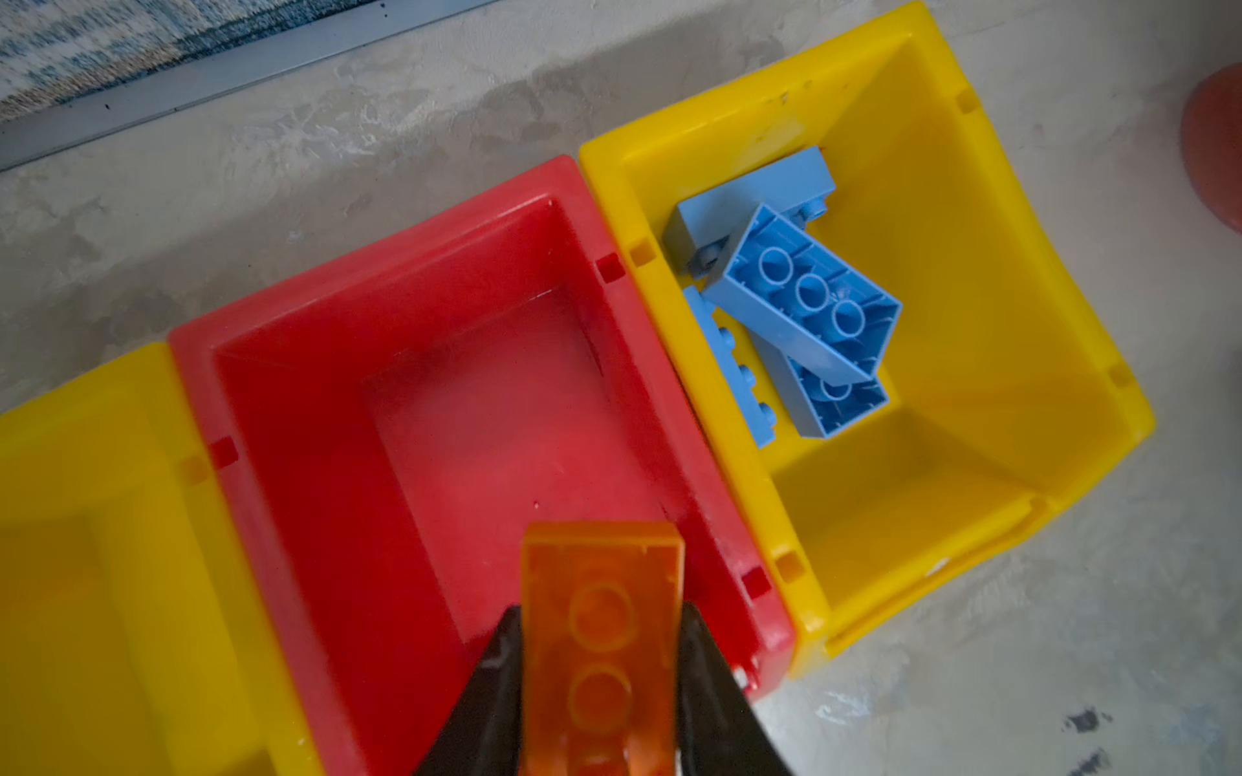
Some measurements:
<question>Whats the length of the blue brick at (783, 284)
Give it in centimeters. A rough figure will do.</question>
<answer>7 cm</answer>
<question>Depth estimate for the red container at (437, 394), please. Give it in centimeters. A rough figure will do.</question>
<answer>19 cm</answer>
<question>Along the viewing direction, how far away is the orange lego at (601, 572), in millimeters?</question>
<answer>84 mm</answer>
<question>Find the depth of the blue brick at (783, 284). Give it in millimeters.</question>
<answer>152 mm</answer>
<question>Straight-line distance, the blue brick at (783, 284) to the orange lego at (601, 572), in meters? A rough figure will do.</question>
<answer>0.11 m</answer>
